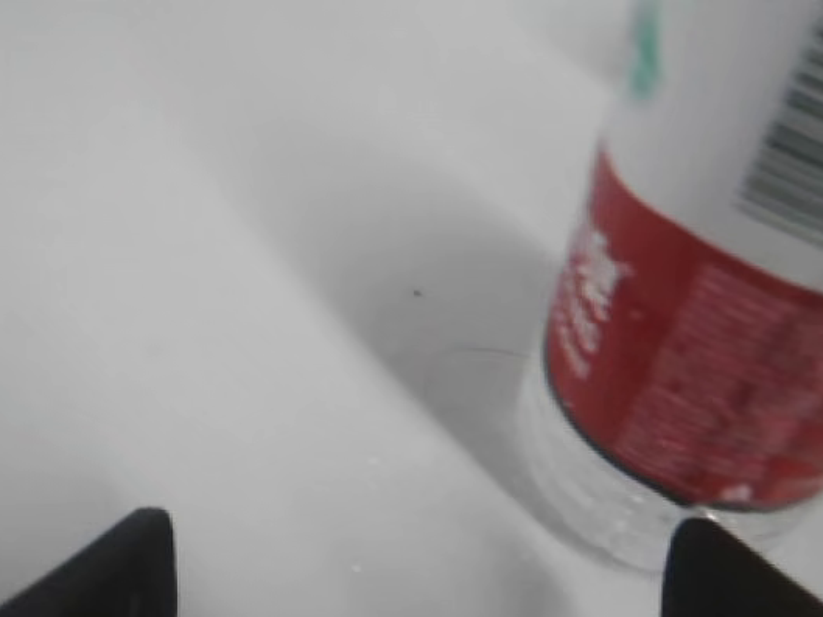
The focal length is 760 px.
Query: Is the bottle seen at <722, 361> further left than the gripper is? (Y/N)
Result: N
